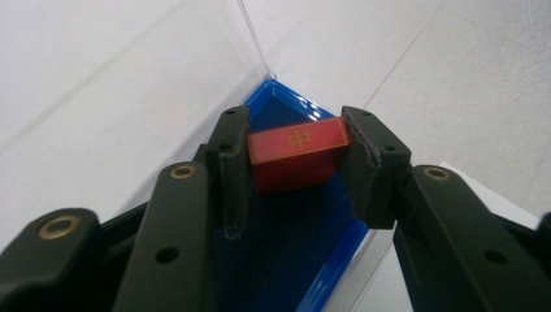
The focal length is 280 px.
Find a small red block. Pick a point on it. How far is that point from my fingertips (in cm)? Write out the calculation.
Where the fingertips would meet: at (288, 143), depth ≈ 10.8 cm
Small red block: at (295, 152), depth ≈ 9.8 cm
Forward = object depth − fingertip depth = 9.8 − 10.8 = -1.0 cm
Right of the fingertips ≈ 0.2 cm
Down from the fingertips ≈ 0.3 cm
Distance = √(forward² + right² + down²) = √((-1.0)² + 0.2² + 0.3²) = 1.1 cm
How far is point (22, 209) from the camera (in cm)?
13.9
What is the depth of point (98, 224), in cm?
6.1
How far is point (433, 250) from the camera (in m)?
0.06
